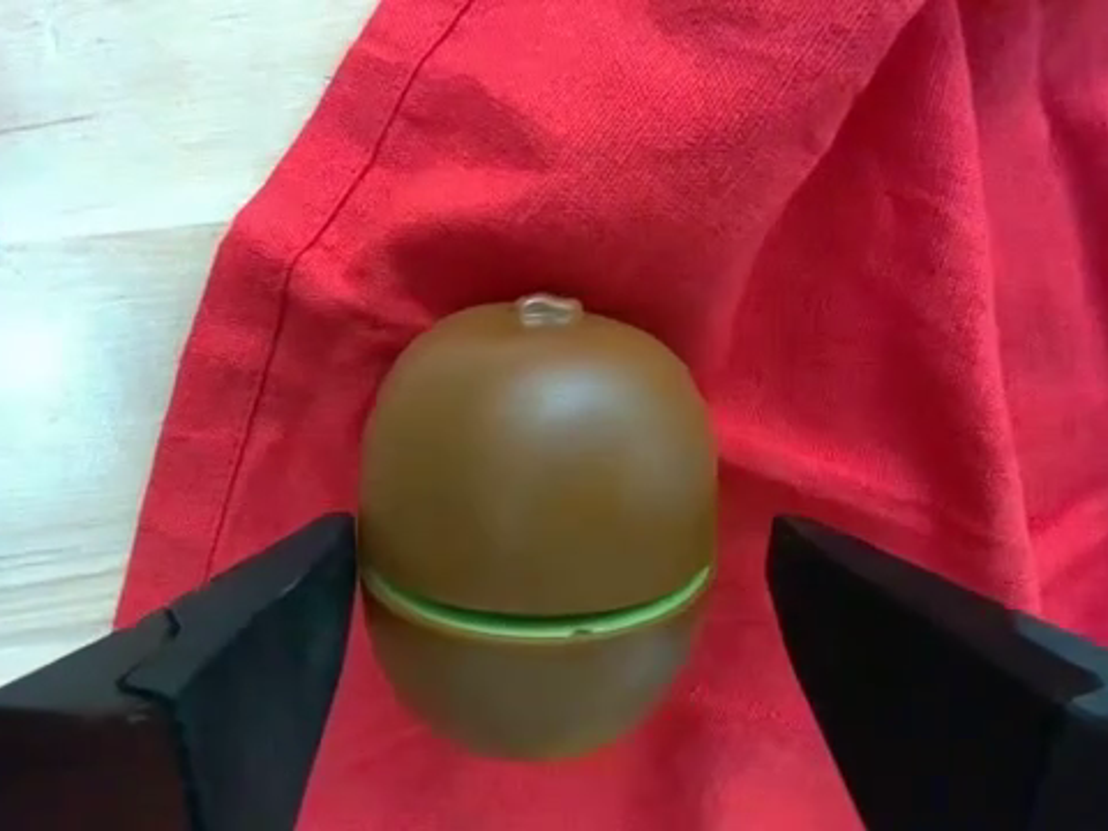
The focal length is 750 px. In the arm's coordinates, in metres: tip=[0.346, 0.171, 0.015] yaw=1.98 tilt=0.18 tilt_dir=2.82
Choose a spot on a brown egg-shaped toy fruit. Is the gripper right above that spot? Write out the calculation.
Brown egg-shaped toy fruit: pixel (538, 508)
Where the gripper would land: (579, 552)
Error right in the image ≈ -0.008 m
Error up in the image ≈ 0.013 m
Image right, in the arm's axes = (cos(yaw), sin(yaw)) = (cos(1.98), sin(1.98)) = (-0.398, 0.917)
Image up, in the arm's axes = (-sin(yaw), cos(yaw)) = (-0.917, -0.398)
Move = error right · image right + error up · image up = -0.008 · (-0.398, 0.917) + 0.013 · (-0.917, -0.398) = (-0.009, -0.013) m
New position = tip + move = (0.346, 0.171) + (-0.009, -0.013) = (0.337, 0.158) m
Length of the move = √((-0.009)² + (-0.013)²) = 0.016 m
Lined up (within 0.02 m)? 0.016 < 0.02, so yes
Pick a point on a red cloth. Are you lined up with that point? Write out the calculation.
Red cloth: pixel (899, 197)
Where the gripper would land: (579, 552)
Error right in the image ≈ 0.051 m
Error up in the image ≈ 0.051 m
Image right, in the arm's axes = (cos(yaw), sin(yaw)) = (cos(1.98), sin(1.98)) = (-0.398, 0.917)
Image up, in the arm's axes = (-sin(yaw), cos(yaw)) = (-0.917, -0.398)
Move = error right · image right + error up · image up = 0.051 · (-0.398, 0.917) + 0.051 · (-0.917, -0.398) = (-0.067, 0.026) m
New position = tip + move = (0.346, 0.171) + (-0.067, 0.026) = (0.279, 0.197) m
Length of the move = √((-0.067)² + 0.026²) = 0.072 m
Lined up (within 0.02 m)? 0.072 ≥ 0.02, so no
